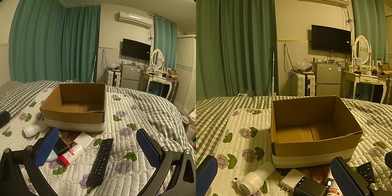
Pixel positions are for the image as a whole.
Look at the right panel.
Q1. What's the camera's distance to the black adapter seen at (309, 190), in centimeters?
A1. 24.1 centimeters.

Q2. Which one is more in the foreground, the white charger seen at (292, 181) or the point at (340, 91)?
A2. The white charger seen at (292, 181).

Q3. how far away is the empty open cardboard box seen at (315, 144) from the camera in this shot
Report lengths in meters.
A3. 0.278 meters.

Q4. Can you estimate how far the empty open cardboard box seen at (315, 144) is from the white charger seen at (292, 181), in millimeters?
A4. 104 millimeters.

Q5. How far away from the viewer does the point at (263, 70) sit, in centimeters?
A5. 229.1 centimeters.

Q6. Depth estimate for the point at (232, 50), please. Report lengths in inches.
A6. 82.5 inches.

